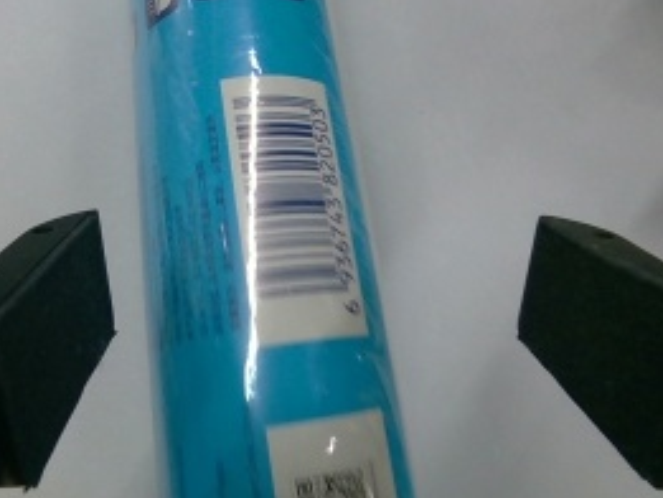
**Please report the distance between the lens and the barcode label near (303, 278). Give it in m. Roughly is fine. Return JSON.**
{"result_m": 0.11}

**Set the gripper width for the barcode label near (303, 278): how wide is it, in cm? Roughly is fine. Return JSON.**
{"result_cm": 2}

